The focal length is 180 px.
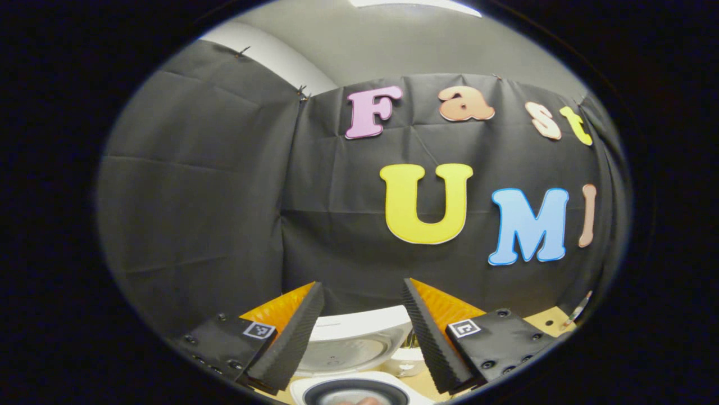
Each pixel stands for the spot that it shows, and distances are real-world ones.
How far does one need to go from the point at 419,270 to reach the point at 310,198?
58.3cm

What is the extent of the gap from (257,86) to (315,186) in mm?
718

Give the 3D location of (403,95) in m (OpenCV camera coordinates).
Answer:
(0.210, -0.616, 0.713)

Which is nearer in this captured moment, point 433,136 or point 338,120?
point 433,136

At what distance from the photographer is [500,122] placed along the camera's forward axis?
1.668ft

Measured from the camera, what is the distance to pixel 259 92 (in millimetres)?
648

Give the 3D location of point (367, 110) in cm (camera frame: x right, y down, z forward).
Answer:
(3.3, -53.9, 77.8)

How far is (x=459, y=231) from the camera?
23.04 inches

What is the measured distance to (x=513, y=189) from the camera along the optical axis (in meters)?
0.496

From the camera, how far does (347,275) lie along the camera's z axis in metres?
0.720

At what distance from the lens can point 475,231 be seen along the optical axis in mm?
563

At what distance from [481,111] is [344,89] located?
769 millimetres

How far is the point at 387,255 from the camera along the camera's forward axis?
688 mm

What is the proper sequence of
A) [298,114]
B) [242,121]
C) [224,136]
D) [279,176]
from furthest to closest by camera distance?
1. [298,114]
2. [279,176]
3. [242,121]
4. [224,136]

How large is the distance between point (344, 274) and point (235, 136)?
83.2cm

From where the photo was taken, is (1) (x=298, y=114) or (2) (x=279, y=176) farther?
(1) (x=298, y=114)

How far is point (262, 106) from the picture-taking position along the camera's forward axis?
27.02 inches

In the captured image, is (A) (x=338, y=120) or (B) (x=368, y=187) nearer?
(B) (x=368, y=187)

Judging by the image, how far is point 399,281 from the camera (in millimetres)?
664

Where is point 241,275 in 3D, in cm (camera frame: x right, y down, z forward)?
(-50.0, 33.0, 58.0)

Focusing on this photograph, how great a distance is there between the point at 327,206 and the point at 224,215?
44.3 centimetres

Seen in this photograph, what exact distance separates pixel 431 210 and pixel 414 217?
0.239ft

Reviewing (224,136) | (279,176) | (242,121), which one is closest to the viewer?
(224,136)
